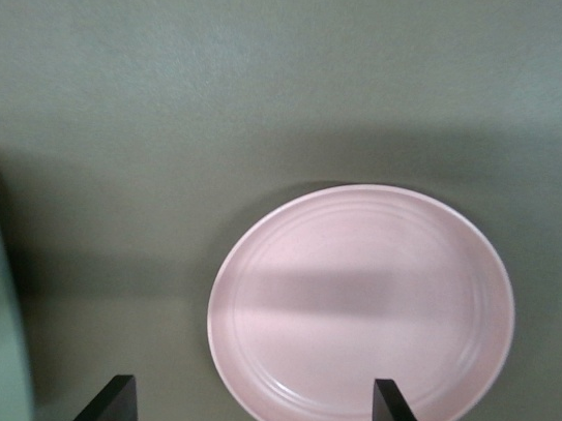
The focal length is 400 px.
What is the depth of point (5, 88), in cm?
24.6
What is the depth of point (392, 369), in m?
0.298
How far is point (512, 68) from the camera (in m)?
0.230
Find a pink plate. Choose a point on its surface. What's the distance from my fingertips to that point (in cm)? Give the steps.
Where the fingertips would meet: pixel (255, 400), depth ≈ 16.4 cm
Pink plate: pixel (358, 284), depth ≈ 27.8 cm
Ahead = object depth − fingertip depth = 27.8 − 16.4 = 11.4 cm
Right of the fingertips ≈ 6.4 cm
Down from the fingertips ≈ -3.7 cm
Straight-line distance = √(ahead² + right² + down²) = √(11.4² + 6.4² + (-3.7)²) = 13.6 cm
